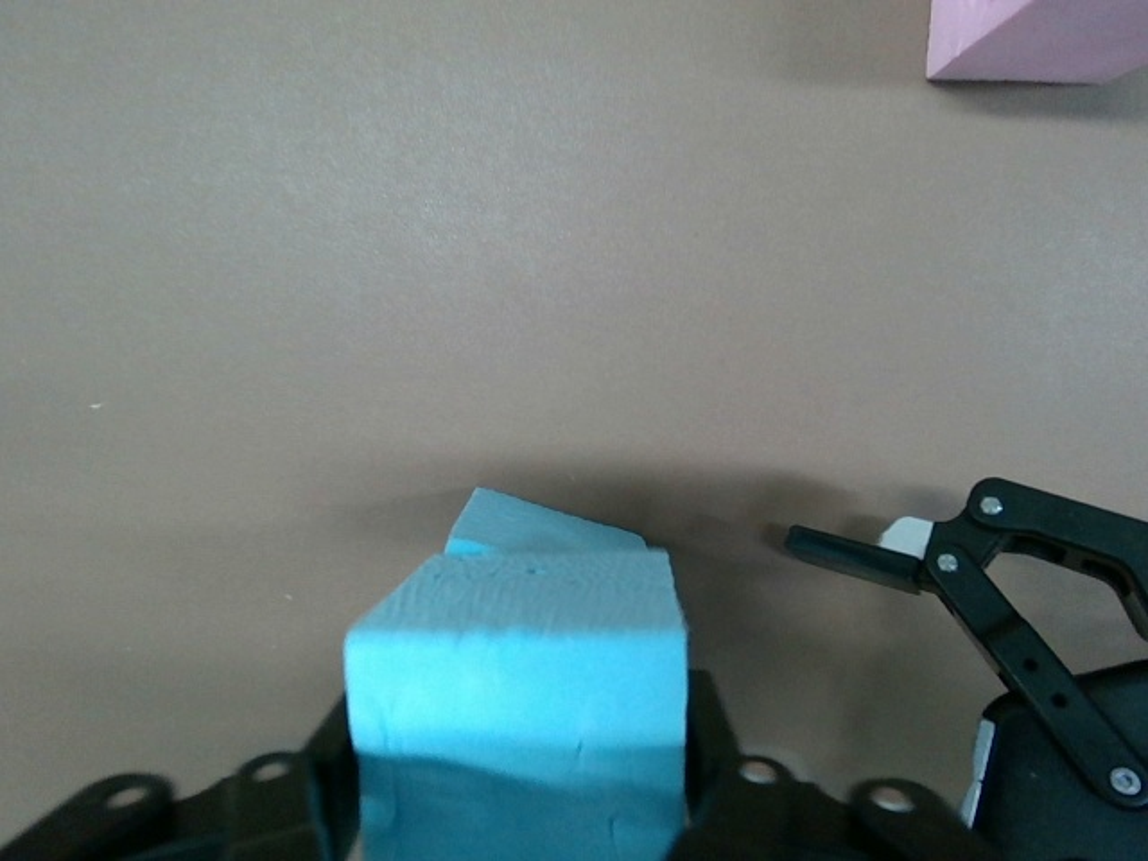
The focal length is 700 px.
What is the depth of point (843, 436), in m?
0.236
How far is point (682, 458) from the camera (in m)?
0.235
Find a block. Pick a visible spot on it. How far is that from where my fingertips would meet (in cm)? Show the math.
Where the fingertips would meet: pixel (536, 701), depth ≈ 16.4 cm
Block: pixel (515, 682), depth ≈ 11.7 cm
Forward = object depth - fingertip depth = 11.7 - 16.4 = -4.7 cm
Right of the fingertips ≈ 0.0 cm
Down from the fingertips ≈ -2.1 cm
Distance = √(forward² + right² + down²) = √((-4.7)² + 0.0² + (-2.1)²) = 5.1 cm
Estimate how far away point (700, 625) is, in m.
0.244
